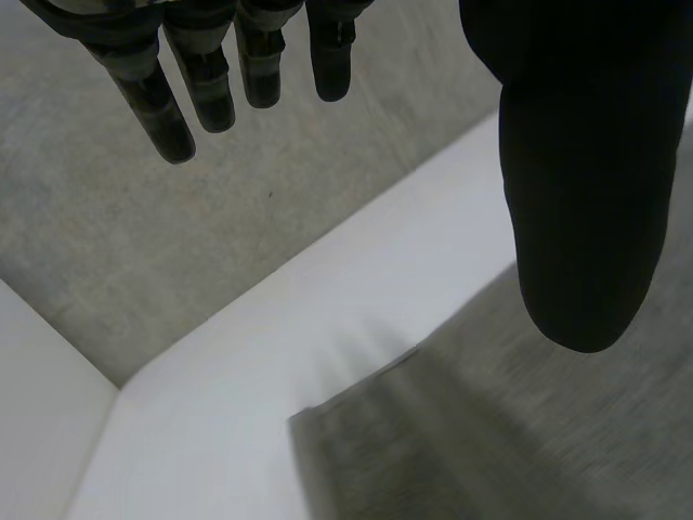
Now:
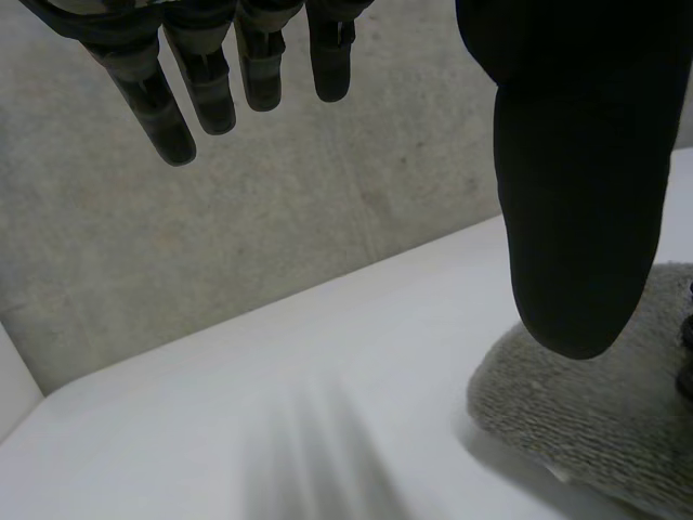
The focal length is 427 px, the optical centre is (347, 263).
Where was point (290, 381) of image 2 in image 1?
[381, 298]
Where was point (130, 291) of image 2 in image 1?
[171, 264]
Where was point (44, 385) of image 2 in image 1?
[115, 378]
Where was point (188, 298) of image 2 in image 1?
[231, 256]
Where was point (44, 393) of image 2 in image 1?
[118, 386]
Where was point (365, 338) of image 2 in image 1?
[443, 237]
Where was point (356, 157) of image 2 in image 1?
[366, 61]
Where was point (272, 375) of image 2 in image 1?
[356, 299]
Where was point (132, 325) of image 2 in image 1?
[183, 298]
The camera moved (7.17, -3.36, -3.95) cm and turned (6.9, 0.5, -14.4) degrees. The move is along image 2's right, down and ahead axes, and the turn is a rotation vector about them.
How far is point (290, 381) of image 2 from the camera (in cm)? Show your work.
In image 1: (381, 298)
Lens distortion: small
With the camera's turn undone = (381, 298) rotated by (-6.9, -0.5, 14.4) degrees = (361, 357)
Shift in x = 361 - 290 = 71 px
Pixels from centre = 361 - 347 = 14 px
Depth = (focal length * move right - pixels from centre * move ahead) / shift = (427 * 7.17 - 14 * (-3.95)) / 71 = (3061.59 - (-55.3)) / 71 = 3116.89 / 71 = 43.9 cm
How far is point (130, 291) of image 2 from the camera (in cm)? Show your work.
In image 1: (171, 264)
Lens distortion: small
With the camera's turn undone = (171, 264) rotated by (-6.9, -0.5, 14.4) degrees = (165, 271)
Shift in x = 165 - 130 = 35 px
Pixels from centre = 165 - 347 = -182 px
Depth = (focal length * move right - pixels from centre * move ahead) / shift = (427 * 7.17 - (-182) * (-3.95)) / 35 = (3061.59 - 718.9) / 35 = 2342.69 / 35 = 66.9 cm
